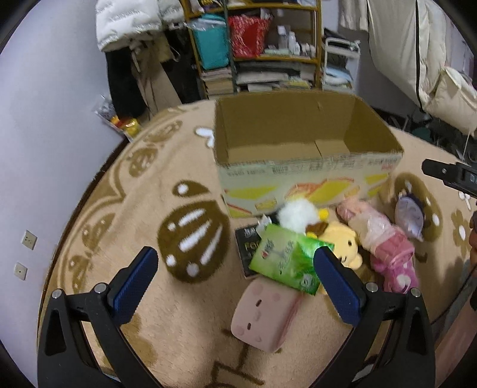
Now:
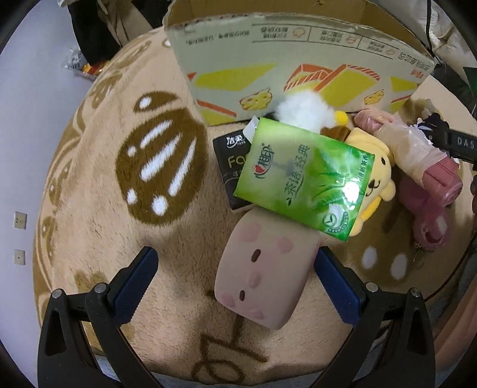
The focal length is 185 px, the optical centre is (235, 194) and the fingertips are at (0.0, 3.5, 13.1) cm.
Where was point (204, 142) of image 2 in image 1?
[228, 229]
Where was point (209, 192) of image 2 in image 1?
[229, 264]
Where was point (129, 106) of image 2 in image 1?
[168, 187]
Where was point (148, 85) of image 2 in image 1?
[184, 172]
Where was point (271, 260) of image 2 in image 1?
[267, 305]
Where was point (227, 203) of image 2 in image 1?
[242, 272]
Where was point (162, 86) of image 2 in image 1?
[196, 177]
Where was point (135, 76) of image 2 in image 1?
[171, 159]
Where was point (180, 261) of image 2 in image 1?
[204, 309]
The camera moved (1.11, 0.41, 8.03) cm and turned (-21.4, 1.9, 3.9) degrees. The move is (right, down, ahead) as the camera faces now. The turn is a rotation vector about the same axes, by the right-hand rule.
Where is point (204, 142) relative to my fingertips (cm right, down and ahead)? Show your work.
In image 1: (228, 229)
Lens distortion: small
Without the rotation = (228, 229) rotated by (21.4, -1.9, -3.9) degrees = (222, 160)
Disparity in x = 222 − 204 = 18 px
Pixels from centre = 222 − 235 = -13 px
Depth = (focal length × move right − pixels from centre × move ahead) ÷ disparity = (185 × 1.11 − (-13) × 8.03) ÷ 18 = (205.35 − (-104.39)) ÷ 18 = 309.74 ÷ 18 = 17.2 cm
Right of the camera ≈ -3.0 cm
Down from the camera ≈ -5.1 cm
Offset = (right, down, depth) − fingertips = (-3.0, -5.1, 17.2) − (0.0, 3.5, 13.1) = (-3.0, -8.6, 4.1) cm
Between the fingers? no
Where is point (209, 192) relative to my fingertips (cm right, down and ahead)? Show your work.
In image 1: (229, 264)
Lens distortion: small
Without the rotation = (229, 264) rotated by (21.4, -1.9, -3.9) degrees = (226, 192)
Disparity in x = 226 − 209 = 17 px
Pixels from centre = 226 − 235 = -9 px
Depth = (focal length × move right − pixels from centre × move ahead) ÷ disparity = (185 × 1.11 − (-9) × 8.03) ÷ 17 = (205.35 − (-72.27)) ÷ 17 = 277.62 ÷ 17 = 16.3 cm
Right of the camera = (x − centre x) × depth ÷ focal length = (209 − 235) × 16.3 ÷ 185 = -2.3 cm
Down from the camera = (y − centre y) × depth ÷ focal length = (192 − 194) × 16.3 ÷ 185 = -0.2 cm
Offset = (right, down, depth) − fingertips = (-2.3, -0.2, 16.3) − (0.0, 3.5, 13.1) = (-2.3, -3.7, 3.2) cm
Between the fingers? no
